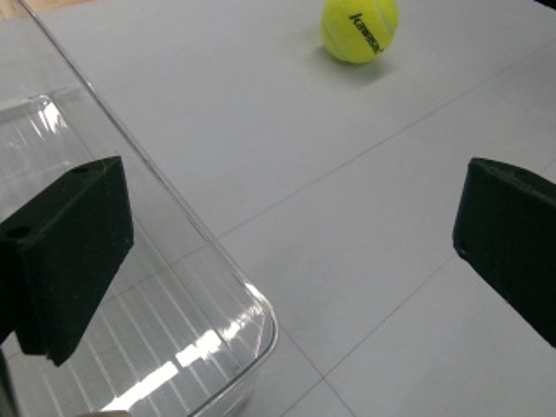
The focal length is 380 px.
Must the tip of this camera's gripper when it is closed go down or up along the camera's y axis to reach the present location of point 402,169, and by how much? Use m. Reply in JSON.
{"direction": "up", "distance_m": 0.023}

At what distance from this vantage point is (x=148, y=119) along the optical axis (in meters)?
0.265

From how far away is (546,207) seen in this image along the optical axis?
0.071 metres

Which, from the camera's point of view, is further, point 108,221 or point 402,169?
point 402,169

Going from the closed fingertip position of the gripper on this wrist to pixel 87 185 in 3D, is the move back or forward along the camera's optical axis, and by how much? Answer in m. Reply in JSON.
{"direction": "back", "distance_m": 0.029}

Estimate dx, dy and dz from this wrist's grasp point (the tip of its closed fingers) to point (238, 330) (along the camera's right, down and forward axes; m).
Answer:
(-0.021, 0.063, 0.073)

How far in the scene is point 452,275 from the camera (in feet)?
0.721

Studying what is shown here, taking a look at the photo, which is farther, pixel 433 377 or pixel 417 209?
pixel 417 209

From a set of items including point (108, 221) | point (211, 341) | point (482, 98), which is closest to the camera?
point (108, 221)

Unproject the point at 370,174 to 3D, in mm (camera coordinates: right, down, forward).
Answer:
(64, -23, 262)

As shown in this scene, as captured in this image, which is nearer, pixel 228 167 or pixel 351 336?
pixel 351 336

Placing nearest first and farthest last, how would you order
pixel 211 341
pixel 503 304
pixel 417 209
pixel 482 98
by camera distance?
pixel 211 341, pixel 503 304, pixel 417 209, pixel 482 98

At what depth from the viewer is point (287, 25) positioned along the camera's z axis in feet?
1.245

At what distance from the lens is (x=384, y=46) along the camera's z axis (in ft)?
1.061

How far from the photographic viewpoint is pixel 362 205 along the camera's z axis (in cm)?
24.3

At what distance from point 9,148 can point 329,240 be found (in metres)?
0.205

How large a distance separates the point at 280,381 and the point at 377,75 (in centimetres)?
27.9

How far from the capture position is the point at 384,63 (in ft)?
1.177

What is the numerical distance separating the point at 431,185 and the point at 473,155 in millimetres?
56

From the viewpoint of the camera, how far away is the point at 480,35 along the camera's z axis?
427mm

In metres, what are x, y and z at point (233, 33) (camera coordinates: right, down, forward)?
(-0.042, -0.165, 0.355)

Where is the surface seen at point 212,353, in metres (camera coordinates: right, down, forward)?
(-0.030, 0.066, 0.171)

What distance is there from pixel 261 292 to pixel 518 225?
0.137m

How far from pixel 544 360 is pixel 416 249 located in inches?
3.27

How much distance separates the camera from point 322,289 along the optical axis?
202mm

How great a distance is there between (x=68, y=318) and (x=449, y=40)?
0.452 meters

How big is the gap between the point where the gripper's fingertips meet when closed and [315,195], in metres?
0.137
